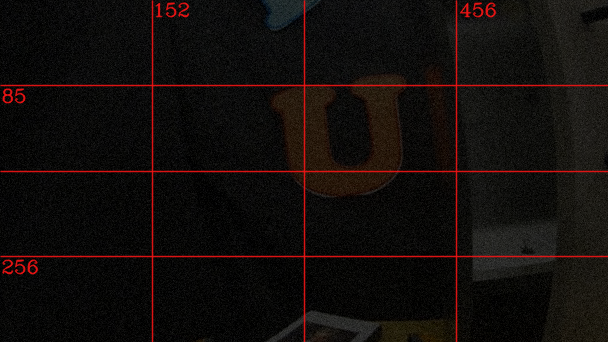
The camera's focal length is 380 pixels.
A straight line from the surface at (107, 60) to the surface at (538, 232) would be 36.2 in long.
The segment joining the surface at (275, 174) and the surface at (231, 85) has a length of 10.8 in.
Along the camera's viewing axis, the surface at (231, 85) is 35.5 in out.
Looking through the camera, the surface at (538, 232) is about 16.6 in away.
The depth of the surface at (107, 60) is 29.7 in.
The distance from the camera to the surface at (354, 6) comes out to 31.8 in.
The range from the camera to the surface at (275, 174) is 35.0 in.
